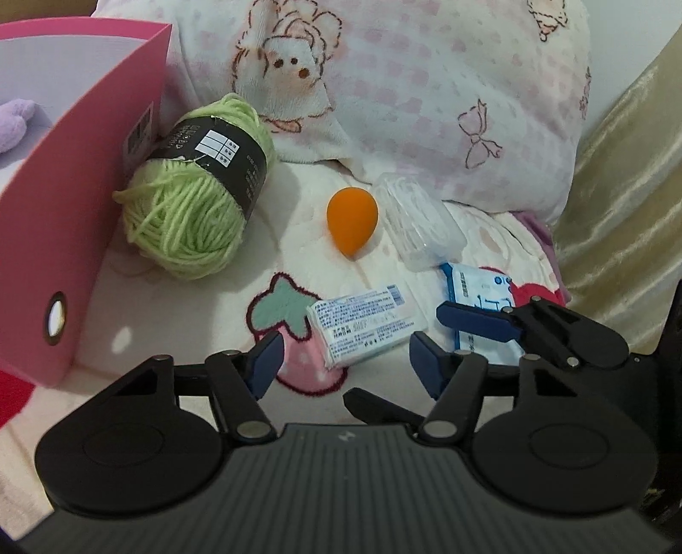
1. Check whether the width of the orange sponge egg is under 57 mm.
Yes
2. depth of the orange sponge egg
211 mm
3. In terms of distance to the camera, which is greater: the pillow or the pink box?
The pillow
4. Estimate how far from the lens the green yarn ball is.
124 mm
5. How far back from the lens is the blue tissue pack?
244 mm
